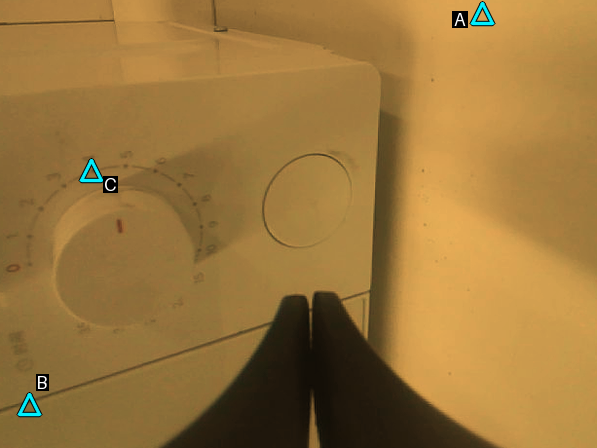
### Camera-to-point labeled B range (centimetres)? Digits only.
15.3

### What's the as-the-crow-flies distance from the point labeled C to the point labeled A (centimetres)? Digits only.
12.3

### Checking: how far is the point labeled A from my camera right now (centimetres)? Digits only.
14.5

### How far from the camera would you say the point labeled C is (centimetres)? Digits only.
13.4

